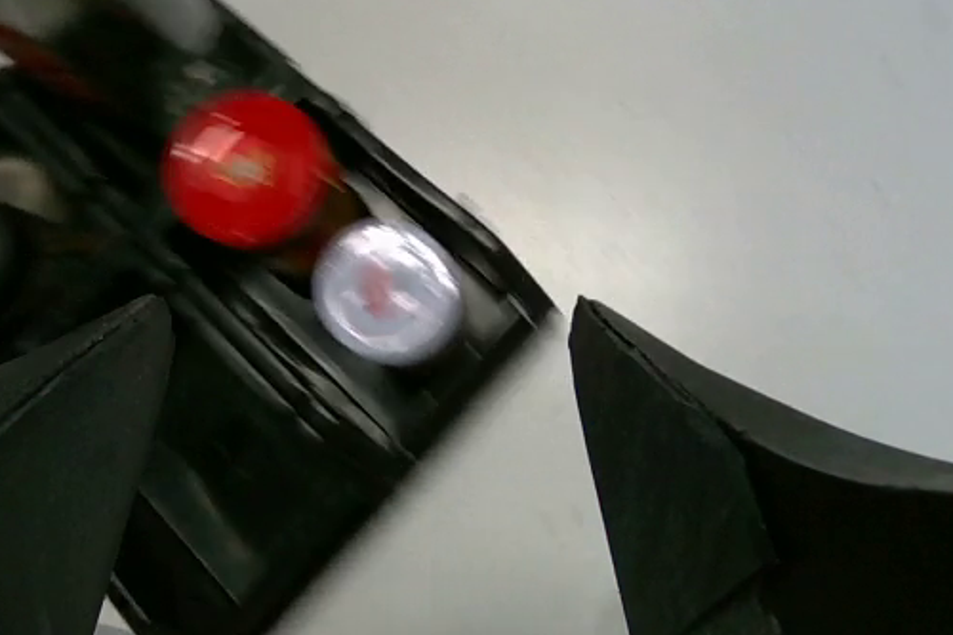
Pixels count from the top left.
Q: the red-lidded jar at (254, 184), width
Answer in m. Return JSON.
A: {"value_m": 0.079}
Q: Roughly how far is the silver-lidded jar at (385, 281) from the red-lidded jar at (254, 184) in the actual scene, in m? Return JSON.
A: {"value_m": 0.071}
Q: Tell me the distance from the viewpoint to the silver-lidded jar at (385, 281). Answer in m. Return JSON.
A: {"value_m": 0.329}
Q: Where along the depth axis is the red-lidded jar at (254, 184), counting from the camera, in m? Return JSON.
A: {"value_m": 0.305}
